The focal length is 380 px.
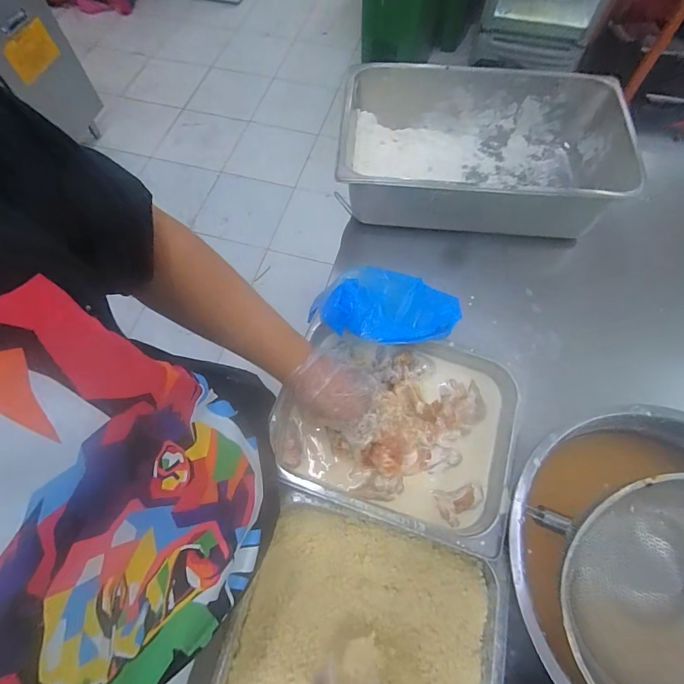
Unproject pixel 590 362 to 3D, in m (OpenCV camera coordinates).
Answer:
(0.430, 0.036, 0.665)

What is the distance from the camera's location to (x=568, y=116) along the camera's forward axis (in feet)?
2.661

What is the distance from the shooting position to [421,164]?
86.5 centimetres

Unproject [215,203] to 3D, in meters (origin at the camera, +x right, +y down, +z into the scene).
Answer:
(-0.632, -0.692, 1.914)

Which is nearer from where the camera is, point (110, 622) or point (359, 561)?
point (110, 622)

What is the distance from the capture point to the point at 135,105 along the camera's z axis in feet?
7.313

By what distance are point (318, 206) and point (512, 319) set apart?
1370mm

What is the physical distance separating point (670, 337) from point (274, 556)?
0.747 metres

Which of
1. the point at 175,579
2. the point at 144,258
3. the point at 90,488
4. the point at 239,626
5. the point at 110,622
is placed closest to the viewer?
the point at 90,488

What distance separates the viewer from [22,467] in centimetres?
16.2

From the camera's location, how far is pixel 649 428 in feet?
1.681

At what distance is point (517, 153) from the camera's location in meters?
0.867

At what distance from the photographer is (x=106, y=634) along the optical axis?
20.9cm

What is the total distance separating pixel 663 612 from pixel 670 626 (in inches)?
0.56

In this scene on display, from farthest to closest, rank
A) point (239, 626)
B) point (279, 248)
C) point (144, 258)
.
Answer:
point (279, 248) → point (239, 626) → point (144, 258)

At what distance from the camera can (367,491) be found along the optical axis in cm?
50.7

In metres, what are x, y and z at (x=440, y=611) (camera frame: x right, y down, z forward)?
(0.124, 0.340, 0.484)

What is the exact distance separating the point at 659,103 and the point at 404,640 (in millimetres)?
2424

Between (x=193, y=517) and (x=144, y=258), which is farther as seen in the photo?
(x=144, y=258)

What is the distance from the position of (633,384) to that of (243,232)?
1661 millimetres

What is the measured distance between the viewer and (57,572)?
7.06 inches

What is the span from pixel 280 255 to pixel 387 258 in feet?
3.444

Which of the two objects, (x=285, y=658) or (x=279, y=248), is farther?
(x=279, y=248)
